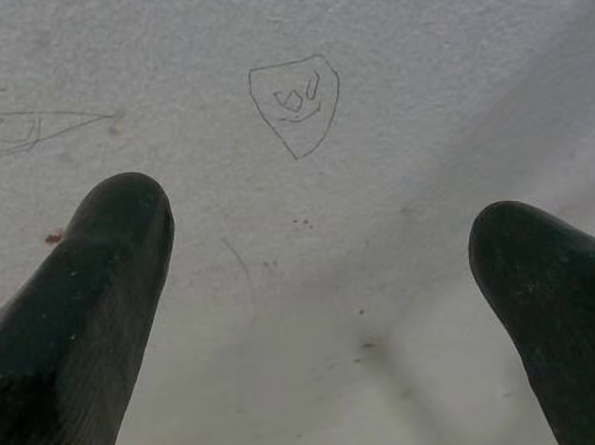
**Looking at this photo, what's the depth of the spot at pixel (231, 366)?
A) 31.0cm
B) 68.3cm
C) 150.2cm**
A) 31.0cm

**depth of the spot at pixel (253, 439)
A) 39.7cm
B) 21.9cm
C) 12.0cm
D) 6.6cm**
A) 39.7cm

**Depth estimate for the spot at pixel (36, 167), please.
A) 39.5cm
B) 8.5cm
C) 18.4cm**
C) 18.4cm

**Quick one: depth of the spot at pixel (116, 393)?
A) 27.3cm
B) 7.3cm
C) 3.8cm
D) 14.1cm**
B) 7.3cm

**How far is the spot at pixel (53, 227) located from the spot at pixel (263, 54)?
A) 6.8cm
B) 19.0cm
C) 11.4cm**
C) 11.4cm

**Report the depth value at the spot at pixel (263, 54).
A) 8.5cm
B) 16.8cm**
B) 16.8cm

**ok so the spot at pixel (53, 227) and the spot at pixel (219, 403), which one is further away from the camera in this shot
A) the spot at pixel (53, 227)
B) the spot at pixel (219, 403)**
B) the spot at pixel (219, 403)

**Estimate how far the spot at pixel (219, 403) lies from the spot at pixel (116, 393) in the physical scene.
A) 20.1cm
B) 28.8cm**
B) 28.8cm

